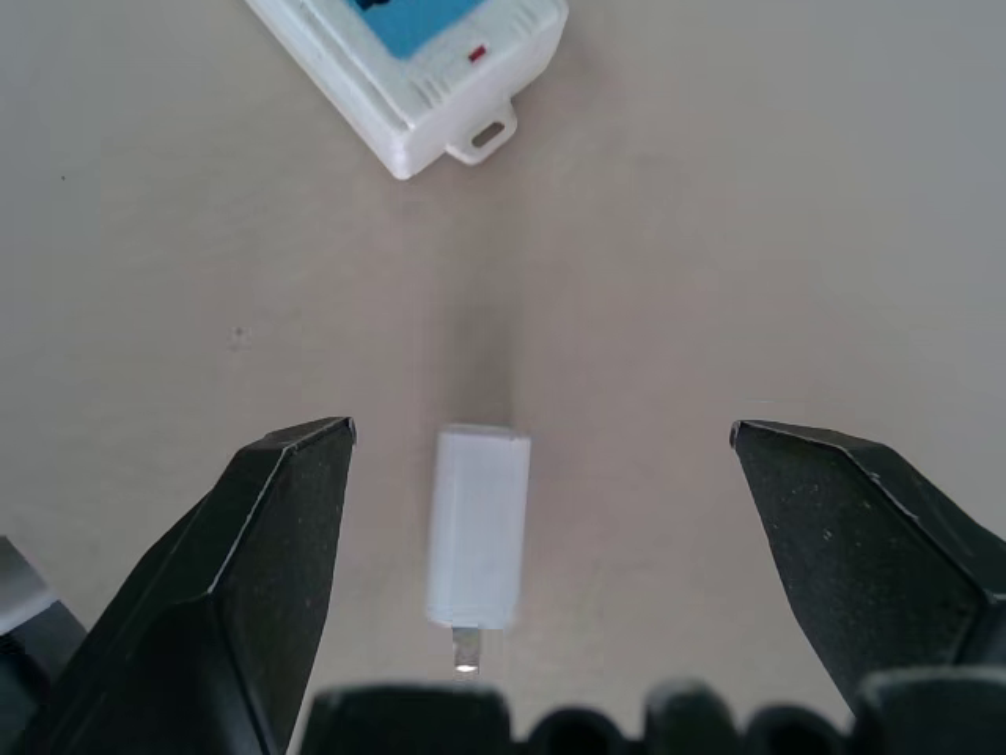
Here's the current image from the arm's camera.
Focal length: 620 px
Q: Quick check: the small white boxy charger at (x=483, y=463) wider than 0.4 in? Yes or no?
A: Yes.
